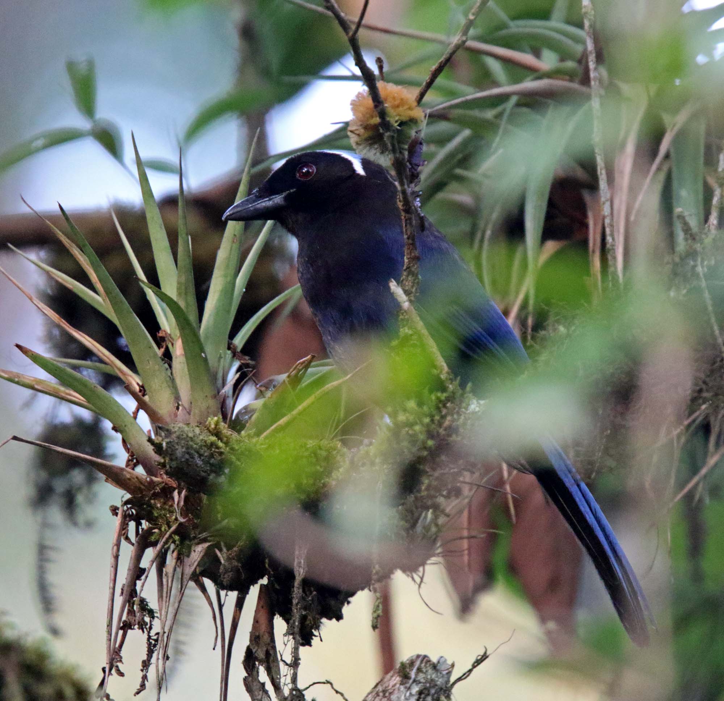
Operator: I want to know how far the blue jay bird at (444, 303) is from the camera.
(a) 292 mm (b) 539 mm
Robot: (b)
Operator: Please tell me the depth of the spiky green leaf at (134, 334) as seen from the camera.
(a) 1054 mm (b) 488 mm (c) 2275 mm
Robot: (b)
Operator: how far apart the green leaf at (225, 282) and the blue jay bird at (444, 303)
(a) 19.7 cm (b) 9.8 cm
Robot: (b)
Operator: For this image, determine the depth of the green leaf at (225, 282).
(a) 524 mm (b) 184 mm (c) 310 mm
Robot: (a)
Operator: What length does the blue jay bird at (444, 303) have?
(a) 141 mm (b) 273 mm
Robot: (b)
